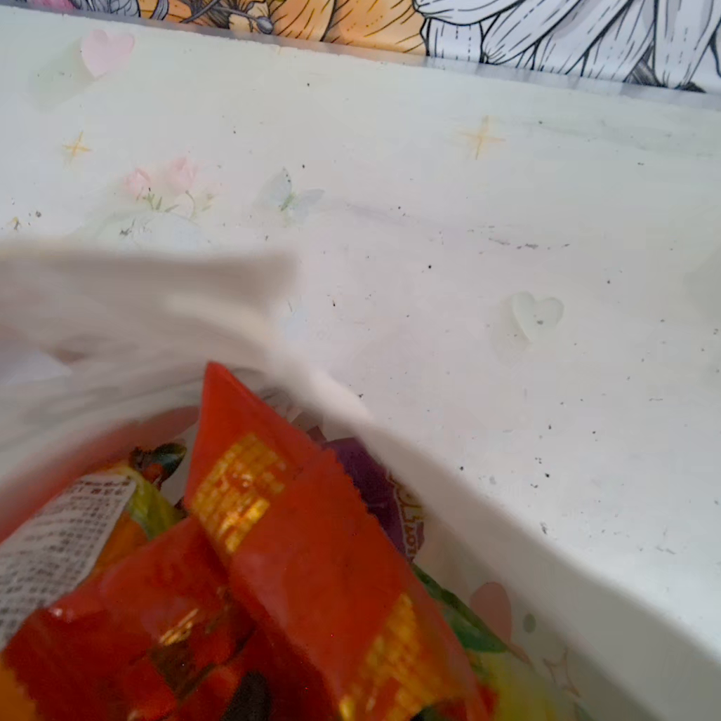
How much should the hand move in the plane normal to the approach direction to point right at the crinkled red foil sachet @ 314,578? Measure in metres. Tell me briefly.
Approximately 0.000 metres to the right and 0.030 metres up.
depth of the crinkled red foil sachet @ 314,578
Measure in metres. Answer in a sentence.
That's 0.081 metres.
